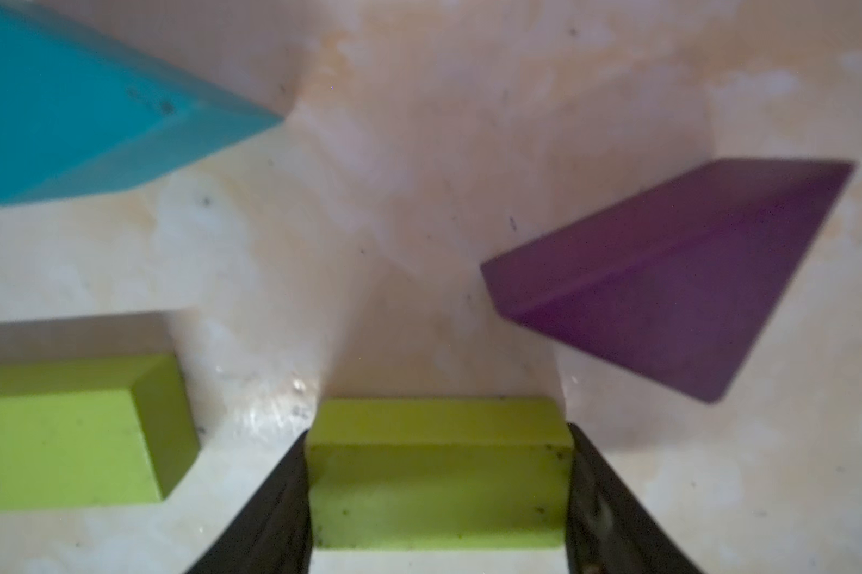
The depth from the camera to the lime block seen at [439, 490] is 82 mm.
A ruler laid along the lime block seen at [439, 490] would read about 58 mm.
